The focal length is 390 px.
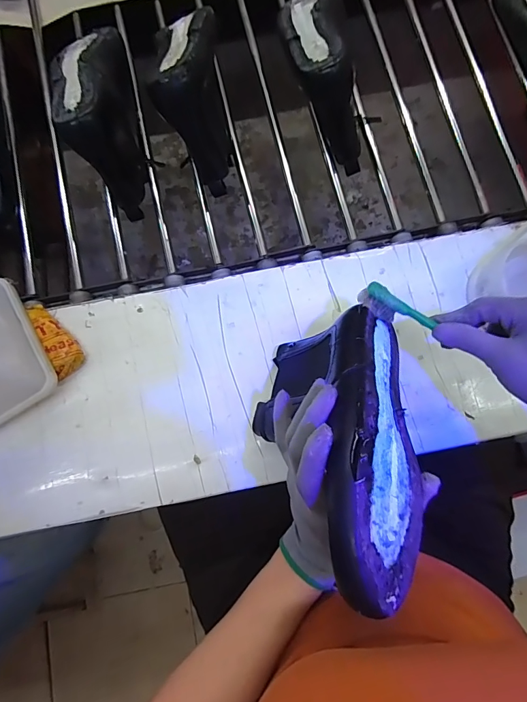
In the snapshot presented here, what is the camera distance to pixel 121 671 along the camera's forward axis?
110.4 centimetres

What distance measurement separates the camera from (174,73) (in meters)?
0.401

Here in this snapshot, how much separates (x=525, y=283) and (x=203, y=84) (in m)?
0.420

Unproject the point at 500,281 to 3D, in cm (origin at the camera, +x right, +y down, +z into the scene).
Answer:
(23.9, -7.0, 39.3)

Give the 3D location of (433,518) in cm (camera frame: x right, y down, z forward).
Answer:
(19.1, 18.9, 43.9)

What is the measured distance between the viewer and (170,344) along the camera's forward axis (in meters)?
0.433

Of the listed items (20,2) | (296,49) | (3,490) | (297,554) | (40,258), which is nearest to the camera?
(297,554)

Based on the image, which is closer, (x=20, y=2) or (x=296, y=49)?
(x=296, y=49)

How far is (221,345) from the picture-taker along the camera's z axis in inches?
17.12

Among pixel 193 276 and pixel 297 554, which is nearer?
pixel 297 554

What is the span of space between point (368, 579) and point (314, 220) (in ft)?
1.895

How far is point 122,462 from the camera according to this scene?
0.410 meters

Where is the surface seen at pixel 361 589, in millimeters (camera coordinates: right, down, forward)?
(54, 132, 215)

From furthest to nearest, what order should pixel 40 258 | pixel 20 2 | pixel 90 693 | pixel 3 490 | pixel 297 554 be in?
pixel 90 693
pixel 20 2
pixel 40 258
pixel 3 490
pixel 297 554

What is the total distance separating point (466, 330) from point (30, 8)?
28.91 inches

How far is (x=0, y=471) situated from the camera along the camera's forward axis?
1.345 ft

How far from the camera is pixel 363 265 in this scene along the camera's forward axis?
448mm

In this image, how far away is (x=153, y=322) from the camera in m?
0.438

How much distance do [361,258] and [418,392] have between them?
16.3 centimetres

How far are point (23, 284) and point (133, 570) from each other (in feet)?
3.105

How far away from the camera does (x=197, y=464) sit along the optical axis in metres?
0.409

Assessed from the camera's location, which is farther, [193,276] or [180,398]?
[193,276]

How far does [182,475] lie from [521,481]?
0.410 m
